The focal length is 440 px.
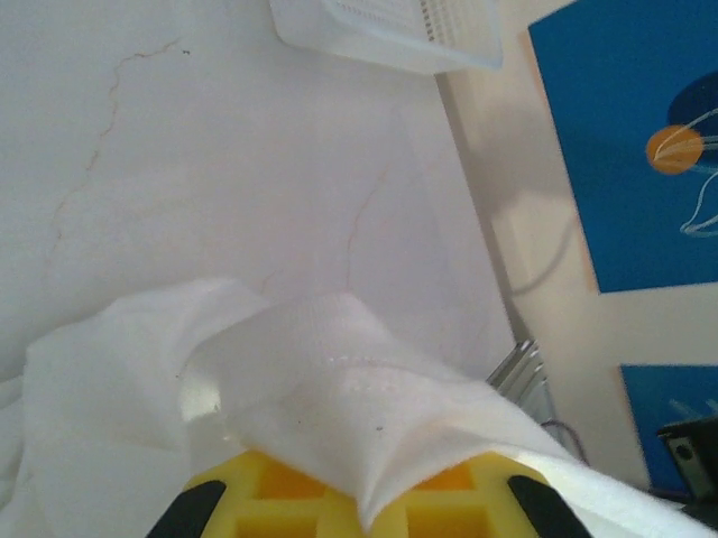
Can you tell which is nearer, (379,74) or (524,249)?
(379,74)

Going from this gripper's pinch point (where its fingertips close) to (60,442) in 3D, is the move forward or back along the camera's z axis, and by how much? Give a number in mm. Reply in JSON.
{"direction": "forward", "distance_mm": 166}

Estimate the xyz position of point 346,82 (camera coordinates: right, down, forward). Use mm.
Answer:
(-16, -219, 517)

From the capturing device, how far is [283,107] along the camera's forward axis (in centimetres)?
44.4

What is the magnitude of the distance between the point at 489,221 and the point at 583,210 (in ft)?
0.49

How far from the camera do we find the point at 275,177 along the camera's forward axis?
42.6cm

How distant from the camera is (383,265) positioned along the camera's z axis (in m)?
0.52

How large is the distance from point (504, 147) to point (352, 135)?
0.31m

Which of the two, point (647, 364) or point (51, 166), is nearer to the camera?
point (51, 166)

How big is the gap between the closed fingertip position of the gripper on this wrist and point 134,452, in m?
0.24

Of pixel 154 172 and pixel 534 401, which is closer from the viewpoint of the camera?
pixel 154 172

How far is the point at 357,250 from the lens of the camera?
0.49 meters

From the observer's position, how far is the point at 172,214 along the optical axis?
34.8 cm

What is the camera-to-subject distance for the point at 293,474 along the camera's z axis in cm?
7.4

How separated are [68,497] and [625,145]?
70.1cm

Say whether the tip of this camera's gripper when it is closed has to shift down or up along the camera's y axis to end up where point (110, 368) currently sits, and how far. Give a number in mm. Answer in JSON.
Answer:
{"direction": "down", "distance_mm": 28}

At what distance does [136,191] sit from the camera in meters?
0.33

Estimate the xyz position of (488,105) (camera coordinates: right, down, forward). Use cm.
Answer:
(20.4, -25.7, 69.4)

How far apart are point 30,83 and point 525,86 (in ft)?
1.99

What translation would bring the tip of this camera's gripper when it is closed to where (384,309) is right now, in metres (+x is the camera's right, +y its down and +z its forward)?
(0.027, 0.013, 0.415)

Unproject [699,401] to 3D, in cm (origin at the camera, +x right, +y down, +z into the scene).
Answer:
(50.1, 19.7, 64.4)

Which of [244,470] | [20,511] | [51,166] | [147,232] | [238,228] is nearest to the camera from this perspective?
[244,470]

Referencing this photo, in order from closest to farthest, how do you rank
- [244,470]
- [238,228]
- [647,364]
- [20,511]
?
[244,470] → [20,511] → [238,228] → [647,364]

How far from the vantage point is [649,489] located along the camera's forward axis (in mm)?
736

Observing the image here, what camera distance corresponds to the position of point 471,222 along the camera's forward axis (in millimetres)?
679

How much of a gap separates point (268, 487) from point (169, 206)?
1.056ft

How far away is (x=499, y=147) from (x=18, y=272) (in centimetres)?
64.5
